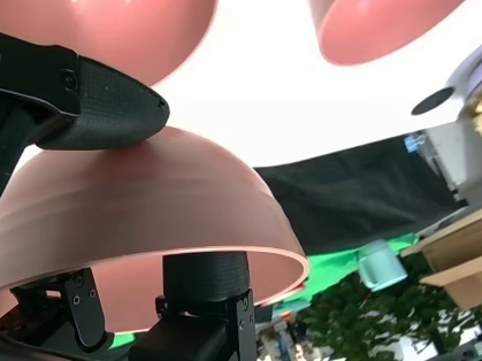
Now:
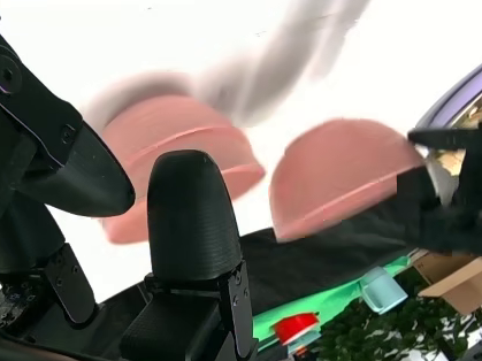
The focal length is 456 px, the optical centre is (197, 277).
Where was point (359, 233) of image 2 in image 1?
[366, 199]
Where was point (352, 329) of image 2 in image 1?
[348, 306]
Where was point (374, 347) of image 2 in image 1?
[366, 327]
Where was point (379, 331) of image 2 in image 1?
[374, 312]
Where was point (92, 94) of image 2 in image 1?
out of view
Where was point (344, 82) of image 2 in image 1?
out of view
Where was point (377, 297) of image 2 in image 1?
[374, 272]
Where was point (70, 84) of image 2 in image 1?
out of view
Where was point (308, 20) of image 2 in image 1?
out of view
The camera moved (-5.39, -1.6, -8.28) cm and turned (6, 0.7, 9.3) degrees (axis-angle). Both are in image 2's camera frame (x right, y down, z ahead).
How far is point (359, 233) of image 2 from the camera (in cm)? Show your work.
Match in image 1: (366, 199)
Lens distortion: small
With the camera's turn undone = (366, 199) rotated by (-6, -0.7, -9.3) degrees = (347, 222)
Shift in x = 347 − 359 = -12 px
Pixels from centre = 347 − 197 = 150 px
Depth = (focal length × move right − pixels from centre × move ahead) ÷ shift = (456 × (-5.39) − 150 × (-8.28)) ÷ (-12) = (-2457.84 − (-1242)) ÷ (-12) = -1215.84 ÷ (-12) = 101.3 cm
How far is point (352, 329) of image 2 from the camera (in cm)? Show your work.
Match in image 1: (348, 306)
Lens distortion: small
With the camera's turn undone = (348, 306) rotated by (-6, -0.7, -9.3) degrees = (350, 329)
Shift in x = 350 − 352 = -2 px, too small to triangulate
Depth ≈ 405.1 cm
